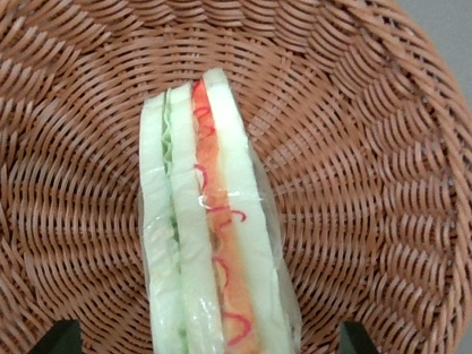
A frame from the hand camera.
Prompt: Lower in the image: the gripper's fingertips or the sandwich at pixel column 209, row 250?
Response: the gripper's fingertips

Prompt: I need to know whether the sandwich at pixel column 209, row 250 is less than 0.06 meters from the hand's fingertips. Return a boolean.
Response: true

